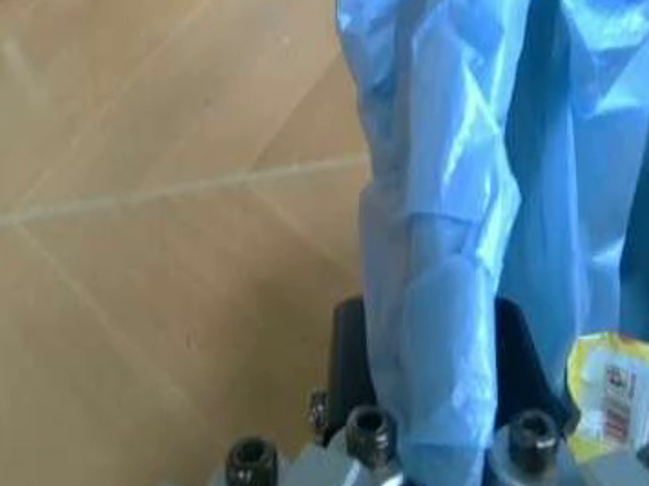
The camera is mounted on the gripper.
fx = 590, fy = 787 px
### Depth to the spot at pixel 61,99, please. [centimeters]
approx. 58.2 cm

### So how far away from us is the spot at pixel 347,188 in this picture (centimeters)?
approx. 52.2 cm

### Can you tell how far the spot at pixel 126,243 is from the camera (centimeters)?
approx. 51.4 cm

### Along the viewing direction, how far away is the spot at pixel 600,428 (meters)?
approx. 0.190 m

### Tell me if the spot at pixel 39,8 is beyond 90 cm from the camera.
no

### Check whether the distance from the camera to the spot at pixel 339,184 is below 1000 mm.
yes

